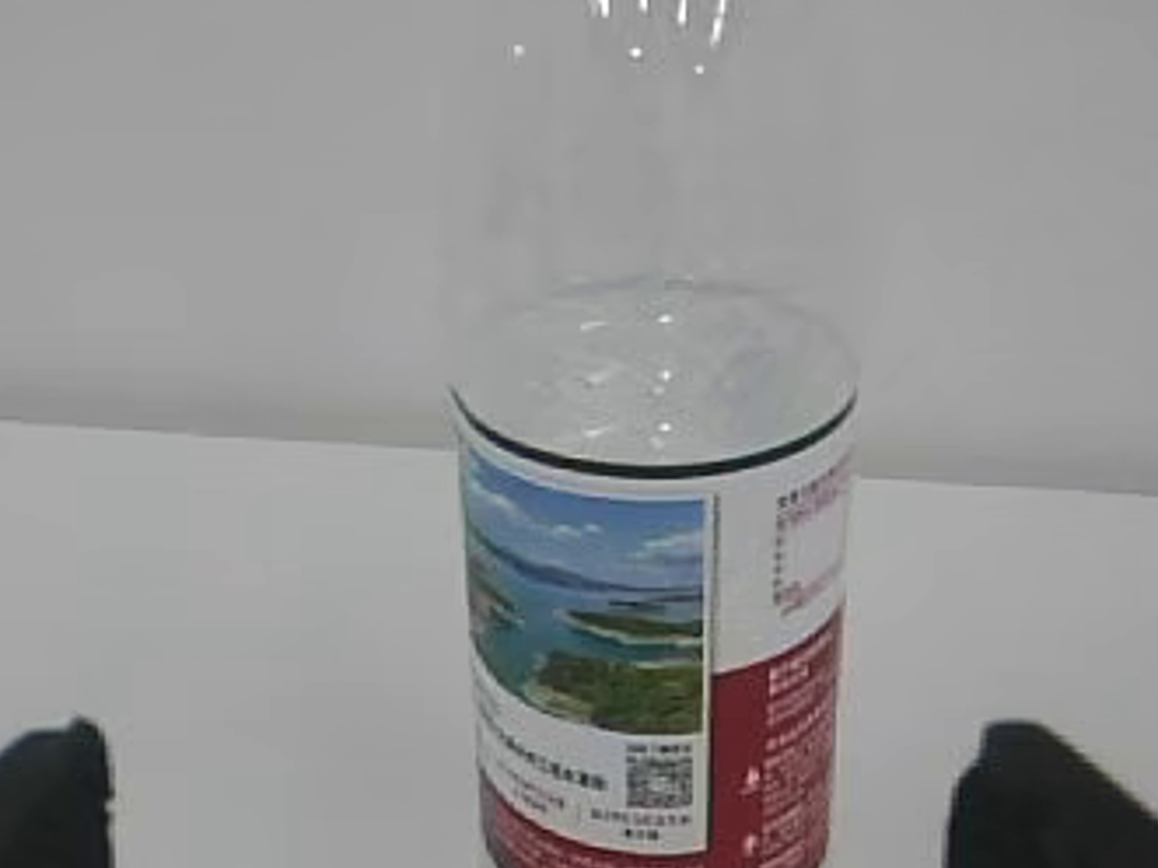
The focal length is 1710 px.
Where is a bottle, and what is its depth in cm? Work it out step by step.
Position in the image: (652, 369)
Opposite edges: (453, 378), (855, 369)
Size in pixels = √((855 - 453)² + (378 - 369)²) = 402 px
Actual size ≈ 5.9 cm
Depth = focal length × actual size / size in pixels = 1710 × 5.9 / 402 = 25.1 cm
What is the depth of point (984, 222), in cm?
45.6
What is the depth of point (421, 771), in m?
0.377
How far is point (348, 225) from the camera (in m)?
0.487
